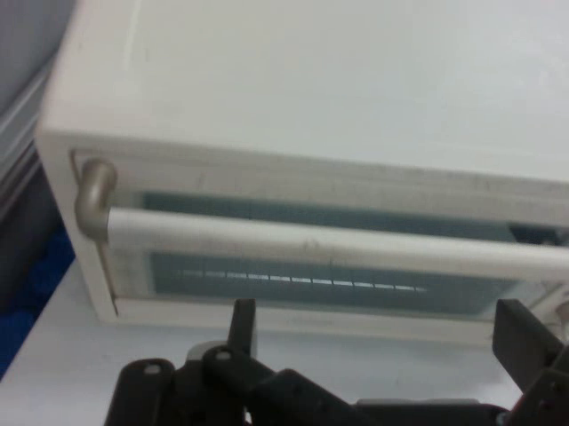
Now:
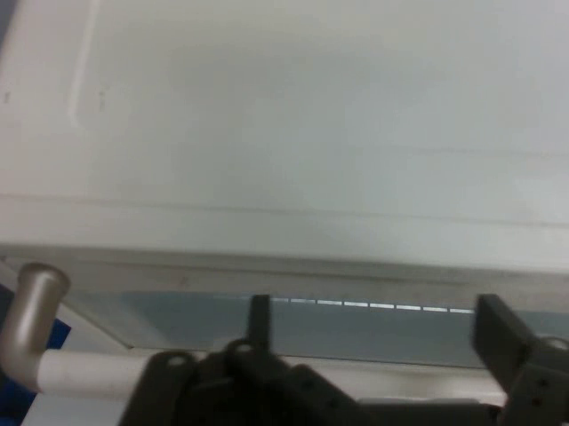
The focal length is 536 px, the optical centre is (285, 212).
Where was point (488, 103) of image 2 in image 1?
[406, 76]
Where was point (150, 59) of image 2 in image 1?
[180, 32]
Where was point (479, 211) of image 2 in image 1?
[402, 136]
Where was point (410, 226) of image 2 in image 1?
[359, 142]
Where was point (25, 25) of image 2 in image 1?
[89, 3]
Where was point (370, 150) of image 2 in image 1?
[332, 97]
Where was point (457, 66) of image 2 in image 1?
[386, 54]
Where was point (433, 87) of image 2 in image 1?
[371, 64]
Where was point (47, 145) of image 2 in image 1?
[110, 78]
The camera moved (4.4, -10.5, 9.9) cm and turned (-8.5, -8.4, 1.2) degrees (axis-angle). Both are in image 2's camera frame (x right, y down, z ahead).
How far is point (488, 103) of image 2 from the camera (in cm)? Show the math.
Match in image 1: (406, 76)
Lens distortion: small
Without the rotation = (406, 76) rotated by (8.5, 8.4, -1.2) degrees = (497, -25)
Parallax in y = -25 - 103 = -128 px
Pixels from centre = -25 - 212 = -237 px
Depth = (focal length · move down - pixels from centre · move ahead) / parallax = (536 · (-10.5) - (-237) · 9.9) / (-128) = (-5628 - (-2346.3)) / (-128) = -3281.7 / (-128) = 25.6 cm
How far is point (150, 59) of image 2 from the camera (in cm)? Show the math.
Match in image 1: (180, 32)
Lens distortion: small
Without the rotation = (180, 32) rotated by (8.5, 8.4, -1.2) degrees = (251, -56)
Parallax in y = -56 - 59 = -115 px
Pixels from centre = -56 - 212 = -268 px
Depth = (focal length · move down - pixels from centre · move ahead) / parallax = (536 · (-10.5) - (-268) · 9.9) / (-115) = (-5628 - (-2653.2)) / (-115) = -2974.8 / (-115) = 25.9 cm
